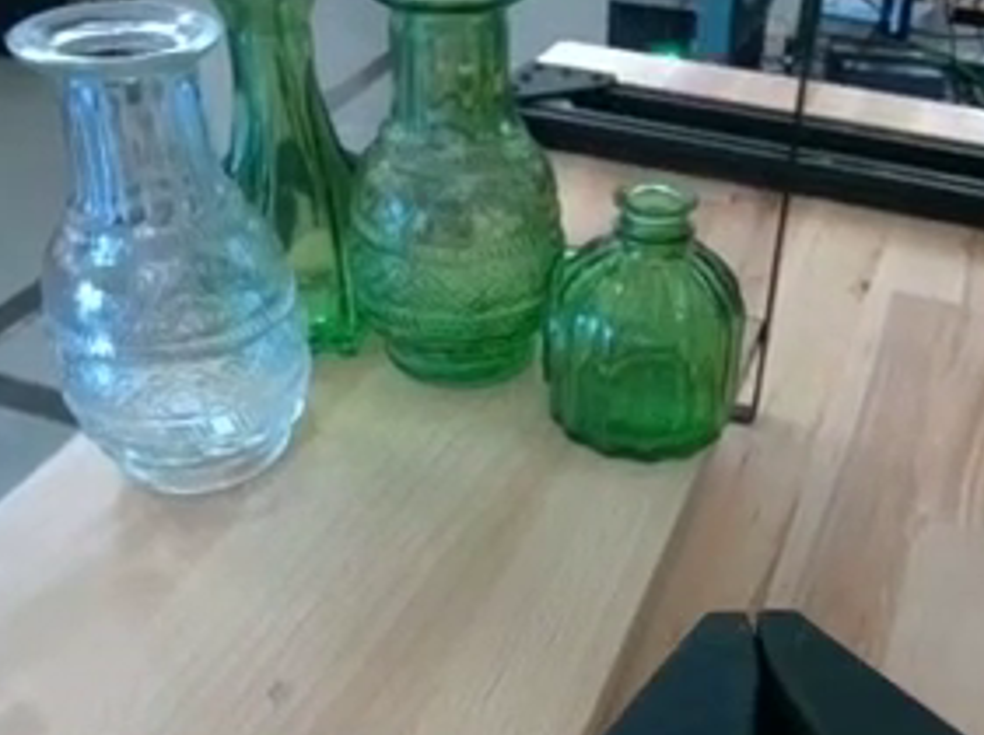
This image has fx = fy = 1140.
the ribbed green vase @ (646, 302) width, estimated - 6.4 centimeters
